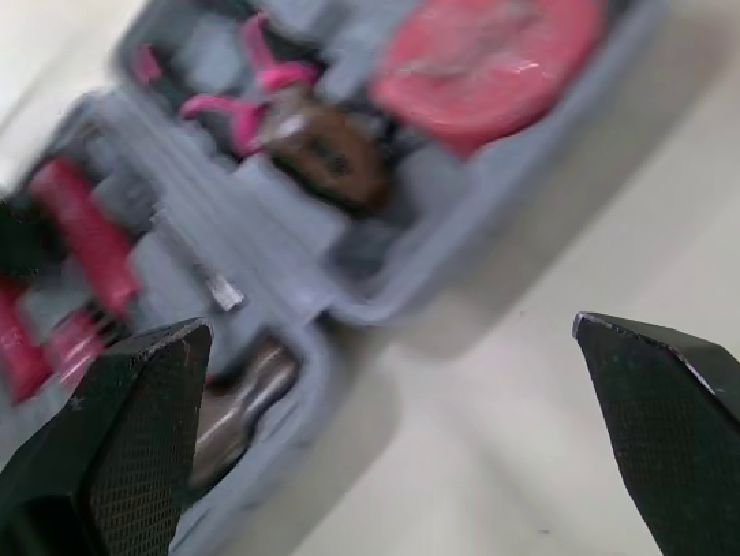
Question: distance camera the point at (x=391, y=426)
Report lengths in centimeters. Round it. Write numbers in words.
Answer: fifteen centimetres

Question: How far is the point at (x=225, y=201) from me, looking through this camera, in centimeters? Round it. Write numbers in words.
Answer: nineteen centimetres

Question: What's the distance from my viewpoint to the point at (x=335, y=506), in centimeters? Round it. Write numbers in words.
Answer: fifteen centimetres

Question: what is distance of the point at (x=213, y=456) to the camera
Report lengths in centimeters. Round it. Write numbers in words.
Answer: fifteen centimetres

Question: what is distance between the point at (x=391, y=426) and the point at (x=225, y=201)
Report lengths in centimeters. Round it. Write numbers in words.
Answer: ten centimetres

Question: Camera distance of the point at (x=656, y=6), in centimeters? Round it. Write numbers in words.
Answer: thirteen centimetres

